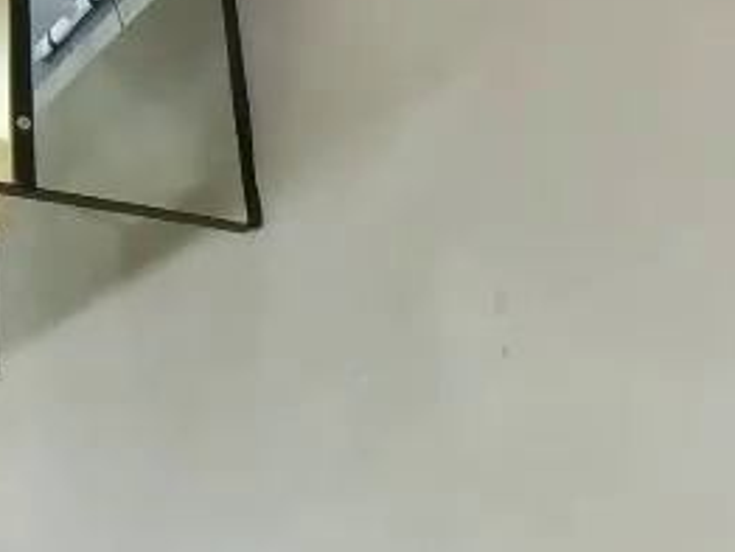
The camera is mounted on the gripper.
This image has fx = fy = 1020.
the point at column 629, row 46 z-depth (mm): 430
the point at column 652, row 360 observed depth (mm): 406
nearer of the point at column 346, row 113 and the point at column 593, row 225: point at column 593, row 225
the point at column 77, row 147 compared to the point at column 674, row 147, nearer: point at column 674, row 147
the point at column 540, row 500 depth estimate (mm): 437
